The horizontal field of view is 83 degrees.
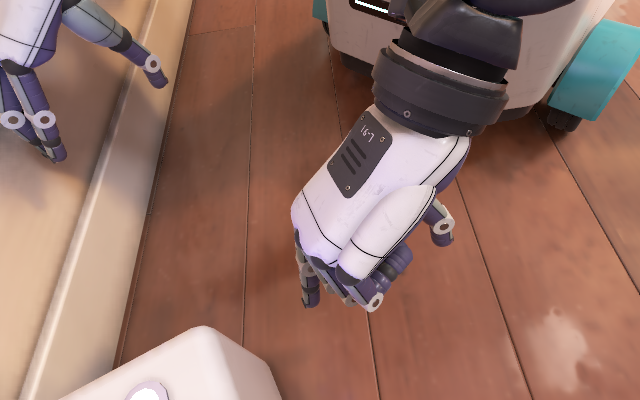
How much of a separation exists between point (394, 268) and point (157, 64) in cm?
29.0

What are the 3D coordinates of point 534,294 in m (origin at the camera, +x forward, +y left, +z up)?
(0.390, -0.230, -0.101)

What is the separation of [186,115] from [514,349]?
571mm

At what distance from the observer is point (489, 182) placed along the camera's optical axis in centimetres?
47.1

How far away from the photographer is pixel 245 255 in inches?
18.11

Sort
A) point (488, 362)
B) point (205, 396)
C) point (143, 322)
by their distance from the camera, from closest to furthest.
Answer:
point (205, 396), point (488, 362), point (143, 322)

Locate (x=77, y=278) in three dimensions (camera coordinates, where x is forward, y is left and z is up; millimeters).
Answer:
(369, 246, -80)

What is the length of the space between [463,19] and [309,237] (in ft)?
0.42

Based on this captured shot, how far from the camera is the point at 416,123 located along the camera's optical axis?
0.17 meters

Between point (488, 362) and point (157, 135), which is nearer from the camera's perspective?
point (488, 362)

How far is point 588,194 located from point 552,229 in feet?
0.23

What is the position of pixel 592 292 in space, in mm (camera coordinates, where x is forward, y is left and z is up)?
(384, -287, -98)

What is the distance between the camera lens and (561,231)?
0.42 meters

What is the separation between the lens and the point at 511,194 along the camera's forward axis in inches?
18.03

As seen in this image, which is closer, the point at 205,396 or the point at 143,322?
the point at 205,396

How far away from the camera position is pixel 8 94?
27.8 centimetres

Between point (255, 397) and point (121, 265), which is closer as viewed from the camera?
point (255, 397)

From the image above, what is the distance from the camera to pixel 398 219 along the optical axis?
0.18 meters

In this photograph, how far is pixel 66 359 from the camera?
342 millimetres

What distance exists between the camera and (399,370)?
368mm

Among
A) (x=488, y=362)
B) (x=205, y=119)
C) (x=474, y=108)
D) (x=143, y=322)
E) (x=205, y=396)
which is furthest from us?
(x=205, y=119)

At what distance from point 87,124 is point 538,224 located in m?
0.55

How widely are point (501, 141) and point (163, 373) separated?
0.48 metres
